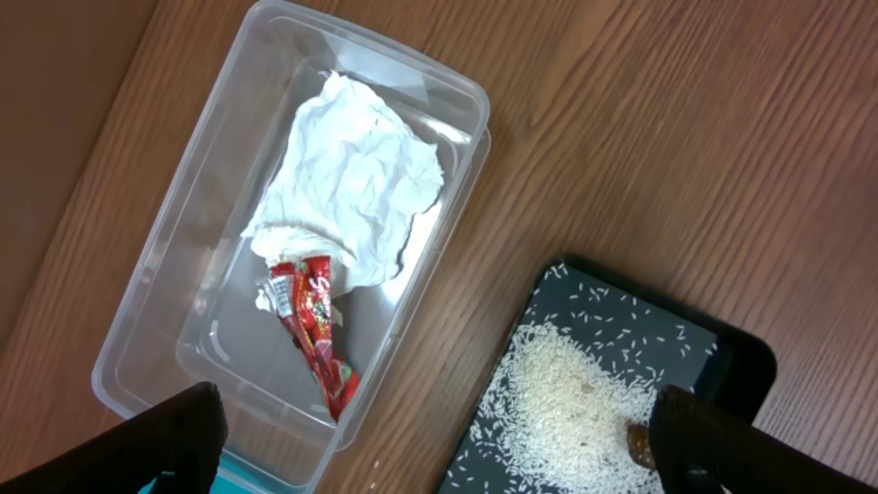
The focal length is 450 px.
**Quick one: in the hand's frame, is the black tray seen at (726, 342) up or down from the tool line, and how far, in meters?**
0.149 meters down

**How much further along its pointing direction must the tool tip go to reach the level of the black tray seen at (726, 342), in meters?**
0.222 meters

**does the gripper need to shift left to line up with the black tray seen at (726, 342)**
No

